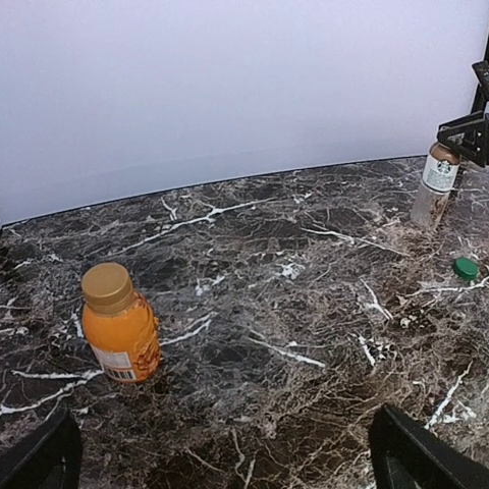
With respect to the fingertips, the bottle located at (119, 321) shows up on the left side of the frame.
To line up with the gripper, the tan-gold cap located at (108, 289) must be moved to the right in this image.
